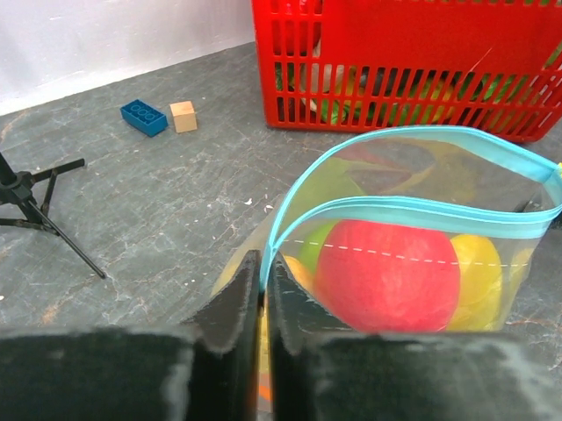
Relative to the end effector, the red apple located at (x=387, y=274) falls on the right.
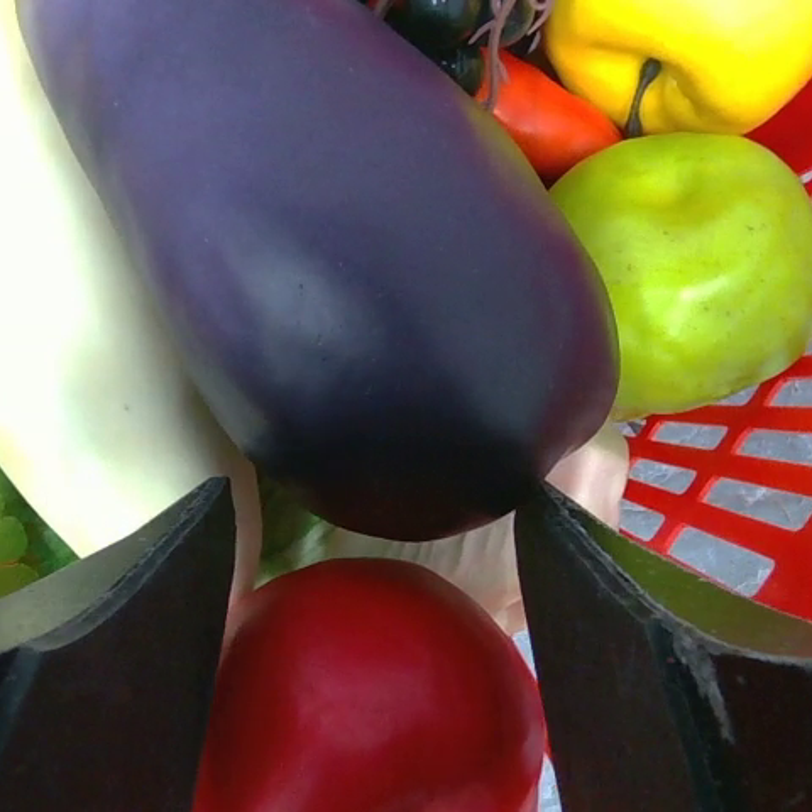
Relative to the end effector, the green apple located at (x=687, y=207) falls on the right.
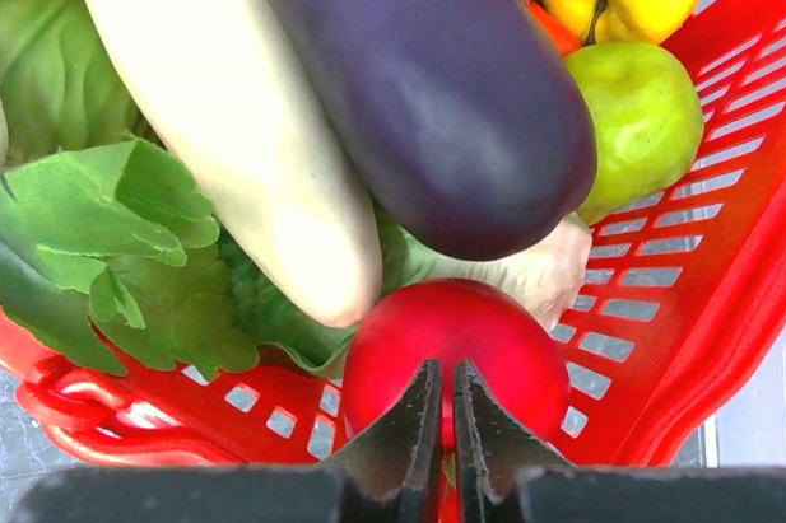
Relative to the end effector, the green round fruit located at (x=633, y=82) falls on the right.
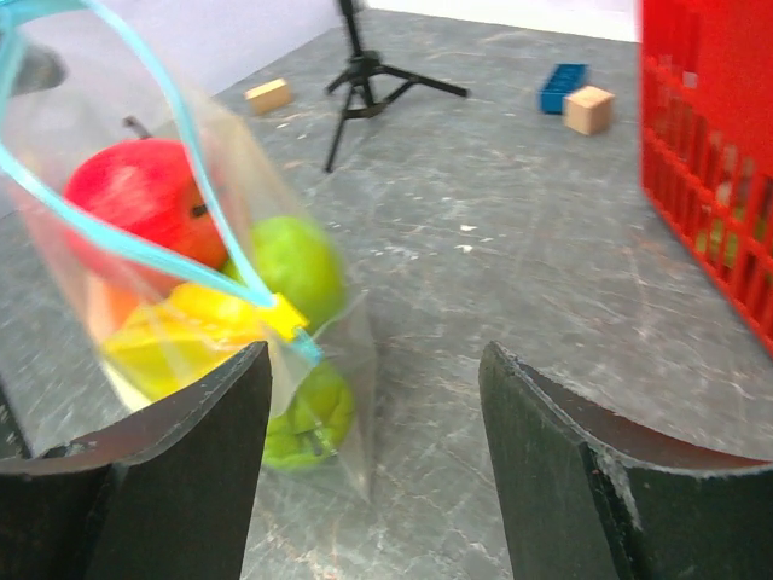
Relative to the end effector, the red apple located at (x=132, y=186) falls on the left.
